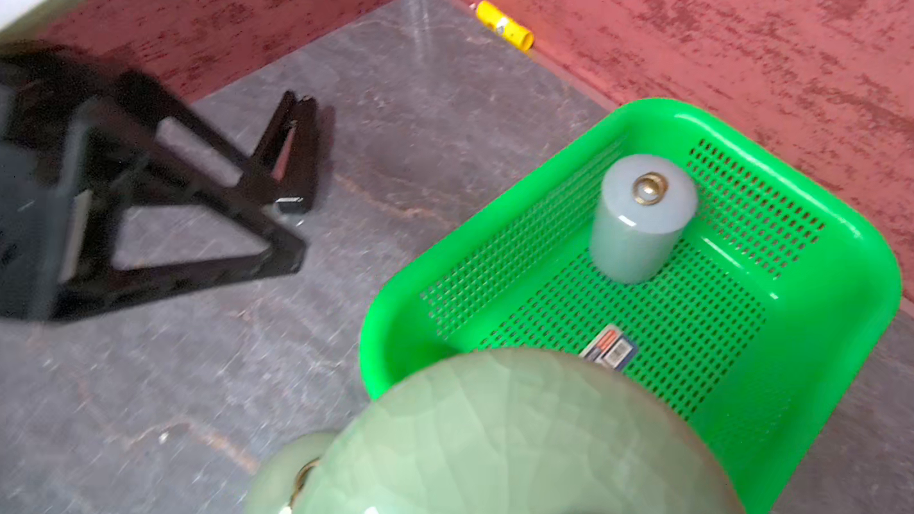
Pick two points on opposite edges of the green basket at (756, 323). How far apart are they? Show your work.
Actual span ≈ 26.9 cm
Edge pixels: (477, 214), (817, 433)
Span in the image = √((817 - 477)² + (433 - 214)²) = 404 px
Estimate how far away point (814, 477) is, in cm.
35.4
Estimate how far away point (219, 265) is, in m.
0.168
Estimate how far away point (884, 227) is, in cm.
43.7
